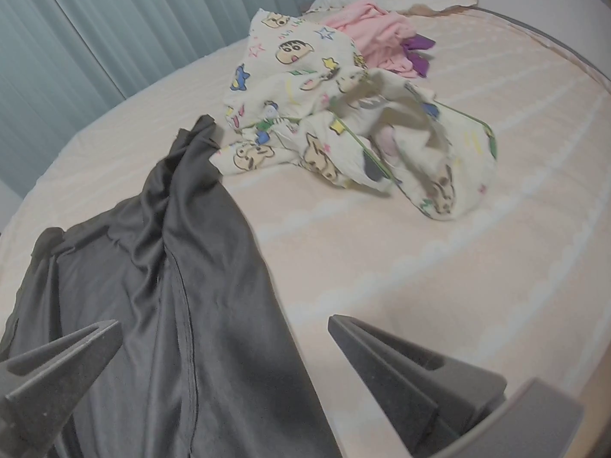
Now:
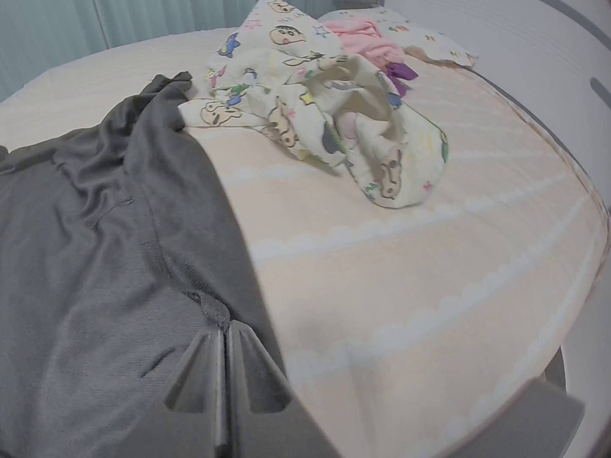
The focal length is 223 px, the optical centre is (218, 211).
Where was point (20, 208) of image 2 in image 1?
[90, 290]
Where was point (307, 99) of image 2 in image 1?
[338, 127]
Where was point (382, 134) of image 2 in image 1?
[425, 145]
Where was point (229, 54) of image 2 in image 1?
[242, 87]
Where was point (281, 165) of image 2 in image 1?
[328, 200]
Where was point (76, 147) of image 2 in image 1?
[126, 222]
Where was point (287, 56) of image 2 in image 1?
[302, 78]
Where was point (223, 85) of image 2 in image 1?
[247, 123]
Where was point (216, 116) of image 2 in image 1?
[249, 160]
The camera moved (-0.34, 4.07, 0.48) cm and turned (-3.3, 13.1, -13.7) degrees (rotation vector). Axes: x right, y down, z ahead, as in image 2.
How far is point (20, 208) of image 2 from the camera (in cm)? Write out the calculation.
Same point in image 1: (90, 290)
Lens distortion: too large to triangulate
Depth ≈ 20.0 cm
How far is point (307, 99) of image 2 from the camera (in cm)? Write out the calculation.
Same point in image 1: (338, 127)
Lens distortion: too large to triangulate
Depth ≈ 18.2 cm
